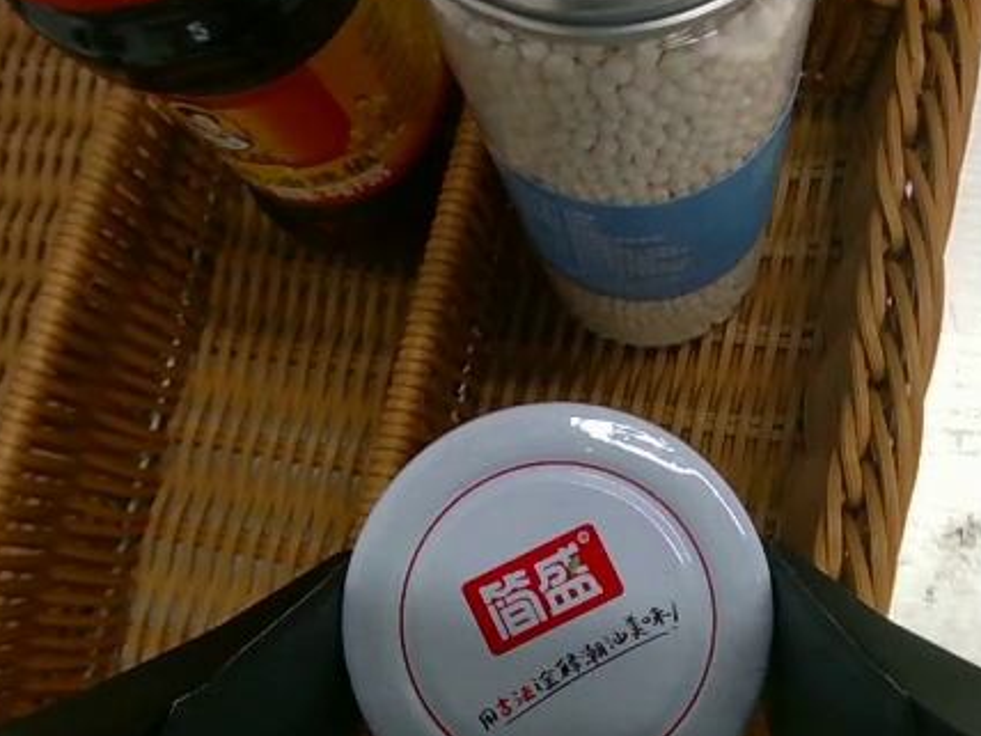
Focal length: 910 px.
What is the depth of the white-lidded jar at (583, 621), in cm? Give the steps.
Actual size ≈ 5.9 cm
Edge pixels: (344, 621), (771, 621)
Size in pixels = 771 - 344 = 427 px
Distance from the camera = focal length * actual size / size in pixels = 910 * 5.9 / 427 = 12.6 cm
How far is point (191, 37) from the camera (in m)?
0.139
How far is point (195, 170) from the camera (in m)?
0.240
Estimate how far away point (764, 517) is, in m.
0.230
